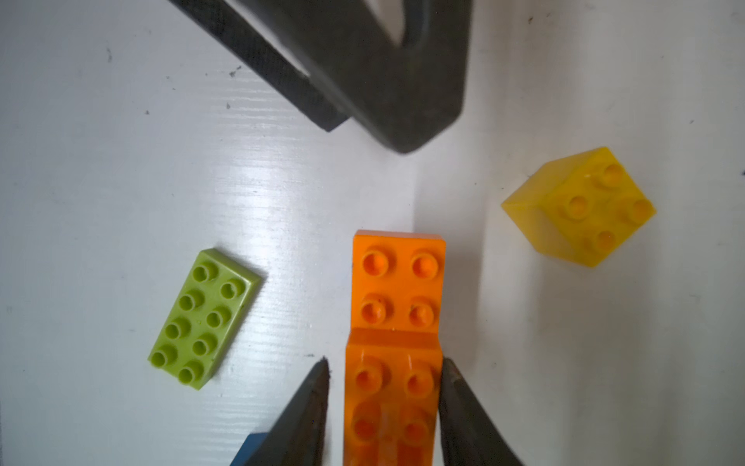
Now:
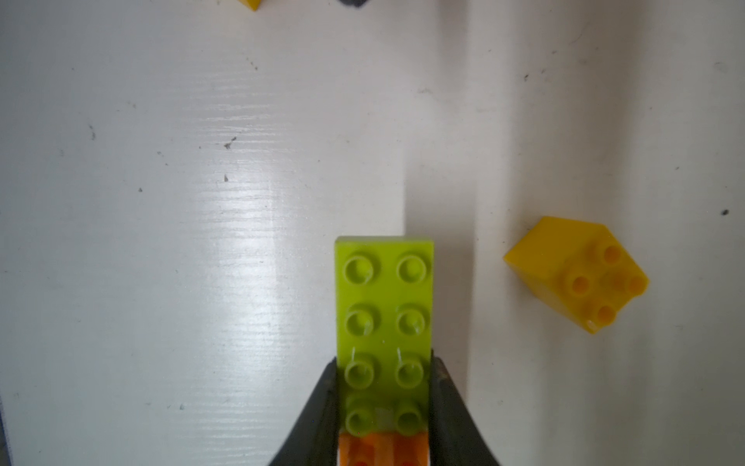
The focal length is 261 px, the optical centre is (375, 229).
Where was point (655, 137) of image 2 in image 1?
[667, 88]
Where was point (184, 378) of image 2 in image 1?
[171, 306]
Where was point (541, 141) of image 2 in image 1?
[544, 85]
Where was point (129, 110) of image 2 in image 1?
[144, 35]
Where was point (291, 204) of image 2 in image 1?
[288, 135]
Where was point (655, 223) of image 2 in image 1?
[668, 180]
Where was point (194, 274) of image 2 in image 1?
[190, 200]
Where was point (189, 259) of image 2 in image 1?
[186, 183]
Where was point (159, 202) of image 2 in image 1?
[164, 125]
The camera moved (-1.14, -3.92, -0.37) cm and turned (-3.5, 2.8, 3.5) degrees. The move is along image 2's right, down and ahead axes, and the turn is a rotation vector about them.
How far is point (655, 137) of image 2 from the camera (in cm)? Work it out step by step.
Match in image 1: (667, 88)
Lens distortion: small, but non-square pixels can throw off triangulation
Depth ≈ 14.2 cm
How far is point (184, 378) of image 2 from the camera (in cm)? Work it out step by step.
Match in image 1: (171, 306)
Lens distortion: small, but non-square pixels can throw off triangulation
Depth ≈ 14.6 cm
